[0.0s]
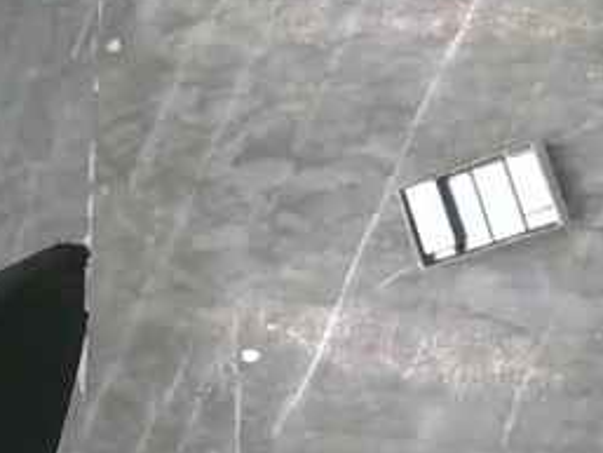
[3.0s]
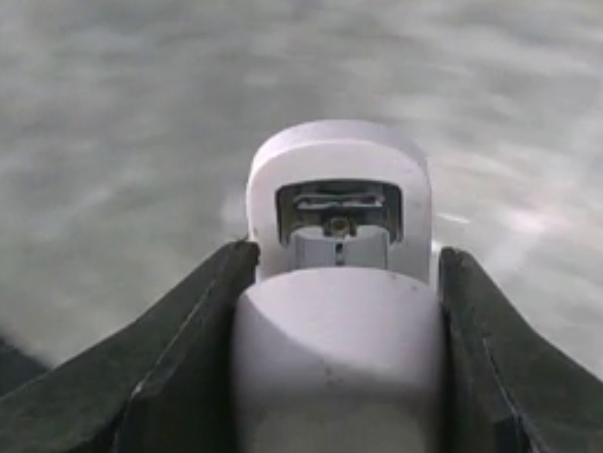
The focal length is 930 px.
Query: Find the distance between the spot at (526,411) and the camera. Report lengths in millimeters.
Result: Approx. 82 mm
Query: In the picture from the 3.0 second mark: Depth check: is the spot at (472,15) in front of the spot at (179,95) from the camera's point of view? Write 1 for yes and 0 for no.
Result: 1
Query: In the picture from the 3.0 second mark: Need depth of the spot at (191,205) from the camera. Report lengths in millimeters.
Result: Approx. 393 mm
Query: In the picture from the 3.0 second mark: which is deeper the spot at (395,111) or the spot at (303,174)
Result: The spot at (395,111)
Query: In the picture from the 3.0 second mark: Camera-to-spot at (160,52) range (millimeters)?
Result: Approx. 390 mm
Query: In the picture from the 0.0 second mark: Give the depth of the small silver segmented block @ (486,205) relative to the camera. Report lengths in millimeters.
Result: Approx. 318 mm
